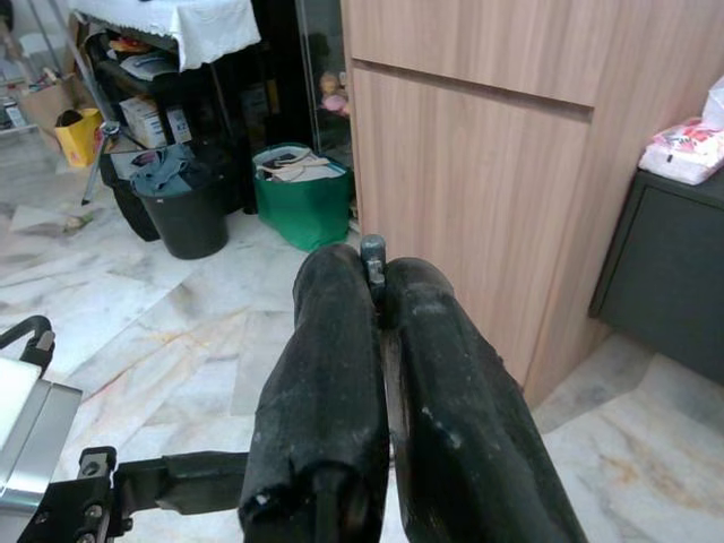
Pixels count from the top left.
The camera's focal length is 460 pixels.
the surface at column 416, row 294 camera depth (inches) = 3.1
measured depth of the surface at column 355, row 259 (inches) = 3.7
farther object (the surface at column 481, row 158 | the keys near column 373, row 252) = surface at column 481, row 158
